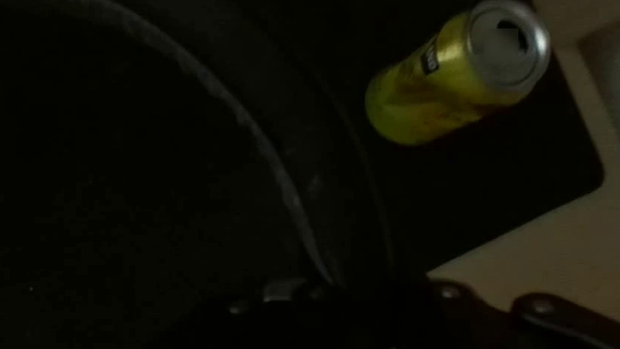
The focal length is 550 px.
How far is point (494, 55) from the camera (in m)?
0.312
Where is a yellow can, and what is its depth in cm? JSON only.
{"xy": [457, 74], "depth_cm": 32.0}
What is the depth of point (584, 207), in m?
0.462
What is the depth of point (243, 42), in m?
0.126
